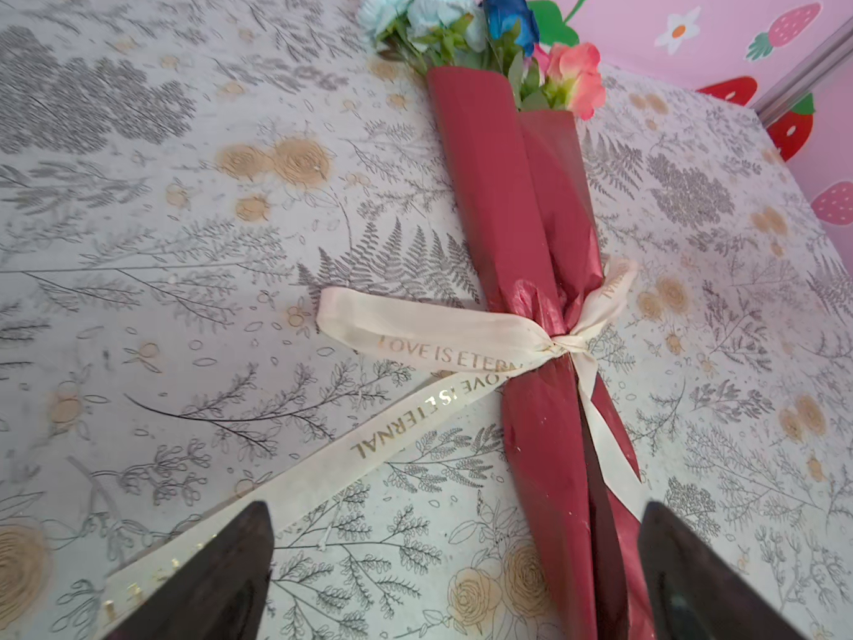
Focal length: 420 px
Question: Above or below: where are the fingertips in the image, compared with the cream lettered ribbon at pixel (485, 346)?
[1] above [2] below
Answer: 2

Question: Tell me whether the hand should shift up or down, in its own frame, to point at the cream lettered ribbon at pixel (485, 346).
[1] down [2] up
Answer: 1

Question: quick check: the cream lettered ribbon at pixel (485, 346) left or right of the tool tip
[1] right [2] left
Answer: 1

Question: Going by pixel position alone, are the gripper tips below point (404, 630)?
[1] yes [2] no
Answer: 2

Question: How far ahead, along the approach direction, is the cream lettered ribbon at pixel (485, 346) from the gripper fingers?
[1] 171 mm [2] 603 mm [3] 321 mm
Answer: 1

